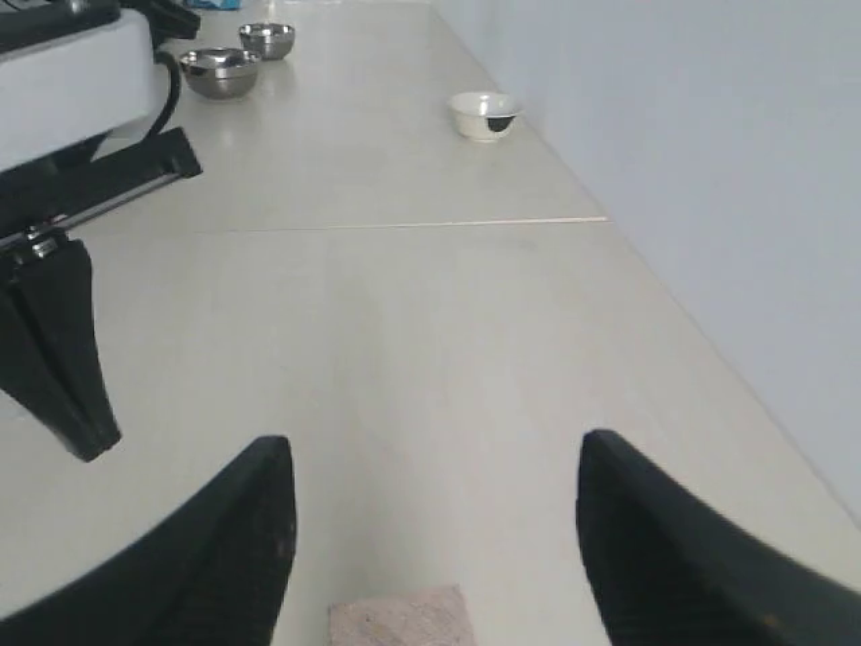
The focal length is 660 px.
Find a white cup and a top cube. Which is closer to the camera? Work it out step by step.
White cup: pixel (484, 113), depth ≈ 112.1 cm
Top cube: pixel (400, 621), depth ≈ 18.8 cm
Depths: 18.8 < 112.1
Answer: top cube
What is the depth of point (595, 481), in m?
0.108
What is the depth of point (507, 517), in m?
0.497
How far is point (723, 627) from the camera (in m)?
0.066
